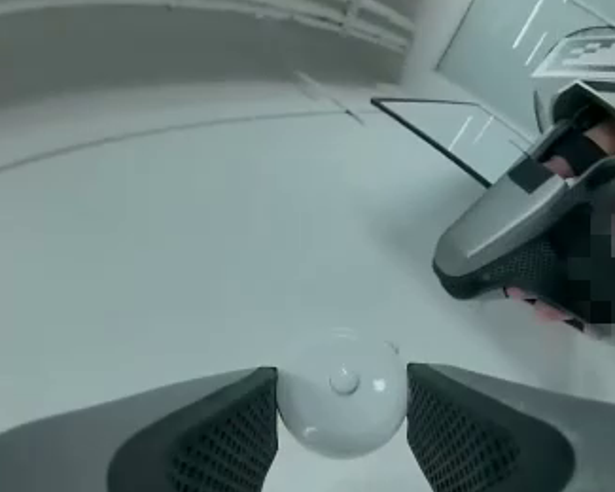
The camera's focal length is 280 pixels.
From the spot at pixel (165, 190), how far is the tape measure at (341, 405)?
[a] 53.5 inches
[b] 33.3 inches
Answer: [b]
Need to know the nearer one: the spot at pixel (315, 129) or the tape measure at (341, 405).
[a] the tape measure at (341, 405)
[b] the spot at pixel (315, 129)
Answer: [a]
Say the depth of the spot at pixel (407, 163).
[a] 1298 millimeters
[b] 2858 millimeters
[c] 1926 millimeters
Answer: [a]
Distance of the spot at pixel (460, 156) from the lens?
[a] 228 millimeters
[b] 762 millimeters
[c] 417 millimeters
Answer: [b]
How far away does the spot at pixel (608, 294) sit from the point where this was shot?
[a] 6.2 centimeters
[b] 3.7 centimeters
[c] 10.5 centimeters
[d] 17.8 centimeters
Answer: [c]
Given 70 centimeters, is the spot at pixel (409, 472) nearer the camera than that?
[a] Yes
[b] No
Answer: [a]
